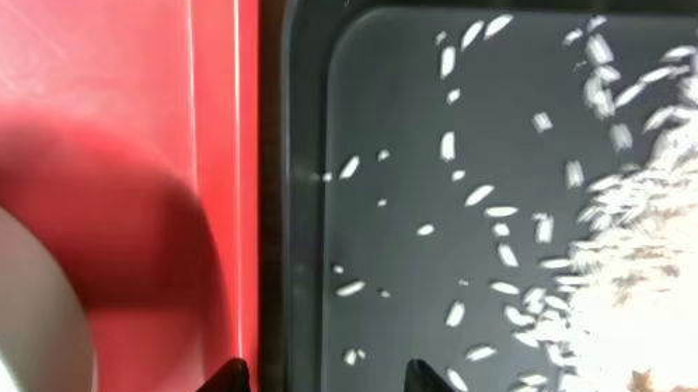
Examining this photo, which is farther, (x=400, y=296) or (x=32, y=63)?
(x=400, y=296)

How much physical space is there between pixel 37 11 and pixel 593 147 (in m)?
0.130

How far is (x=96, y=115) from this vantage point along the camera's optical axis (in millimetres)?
96

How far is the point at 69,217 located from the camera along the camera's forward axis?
0.099 metres

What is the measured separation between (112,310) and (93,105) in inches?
1.86

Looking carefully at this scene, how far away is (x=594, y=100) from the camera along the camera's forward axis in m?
0.114

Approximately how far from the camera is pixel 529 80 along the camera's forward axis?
0.111 m

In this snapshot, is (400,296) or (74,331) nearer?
(74,331)

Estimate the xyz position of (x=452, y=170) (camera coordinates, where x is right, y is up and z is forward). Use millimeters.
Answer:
(25, 6, 113)

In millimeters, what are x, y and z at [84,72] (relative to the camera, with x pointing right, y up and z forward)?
(-56, 26, 94)

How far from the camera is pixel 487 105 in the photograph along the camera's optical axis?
112 millimetres

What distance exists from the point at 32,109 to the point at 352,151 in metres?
0.071

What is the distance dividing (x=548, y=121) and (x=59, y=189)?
11.5cm

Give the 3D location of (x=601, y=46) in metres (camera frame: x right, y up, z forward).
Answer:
(0.060, 0.035, 0.112)

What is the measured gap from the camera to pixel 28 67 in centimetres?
9.3

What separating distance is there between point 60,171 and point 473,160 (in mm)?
95

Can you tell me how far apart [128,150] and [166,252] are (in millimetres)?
24

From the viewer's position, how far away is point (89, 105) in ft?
0.313

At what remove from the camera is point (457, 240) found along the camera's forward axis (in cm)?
11.6

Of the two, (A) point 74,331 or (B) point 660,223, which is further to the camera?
(B) point 660,223

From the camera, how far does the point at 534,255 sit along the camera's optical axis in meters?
0.119
